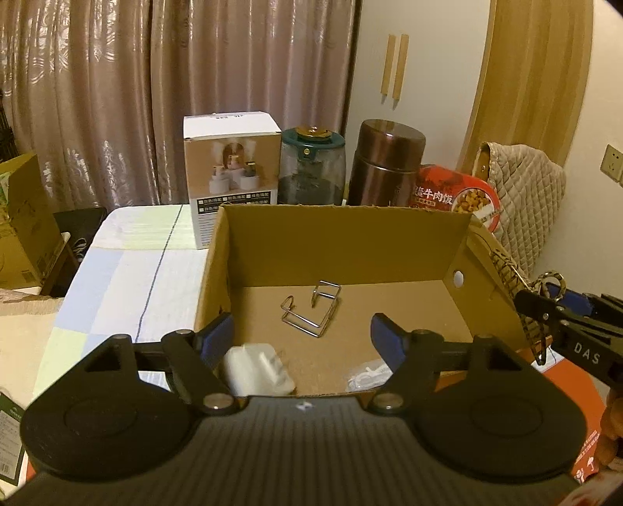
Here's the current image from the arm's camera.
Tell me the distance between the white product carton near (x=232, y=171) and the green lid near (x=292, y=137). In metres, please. 0.110 metres
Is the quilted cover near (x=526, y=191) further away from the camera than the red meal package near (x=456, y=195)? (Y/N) Y
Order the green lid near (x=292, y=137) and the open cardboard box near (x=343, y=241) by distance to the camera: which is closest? The open cardboard box
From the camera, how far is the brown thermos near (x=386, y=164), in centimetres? 42.5 centimetres
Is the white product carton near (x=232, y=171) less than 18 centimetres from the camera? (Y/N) N
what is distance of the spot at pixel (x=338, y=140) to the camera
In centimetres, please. 43.4 centimetres
